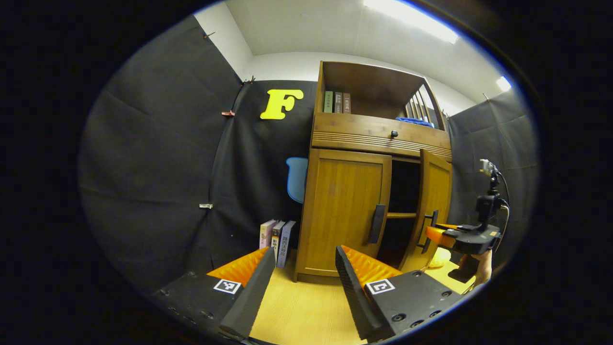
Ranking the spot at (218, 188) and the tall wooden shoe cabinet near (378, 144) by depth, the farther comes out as the spot at (218, 188).
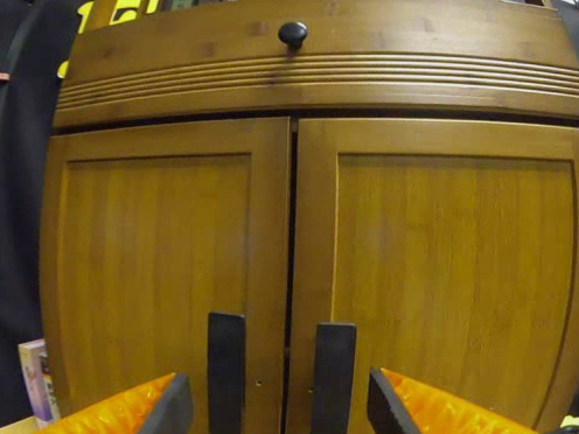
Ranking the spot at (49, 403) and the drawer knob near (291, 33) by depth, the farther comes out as the spot at (49, 403).
